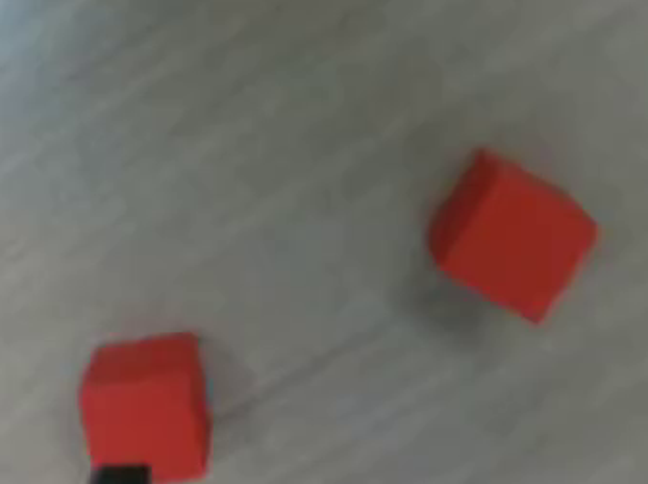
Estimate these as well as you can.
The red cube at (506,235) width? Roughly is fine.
Looks like 0.03 m.
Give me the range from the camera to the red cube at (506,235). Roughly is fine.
The camera is 0.25 m from the red cube at (506,235).
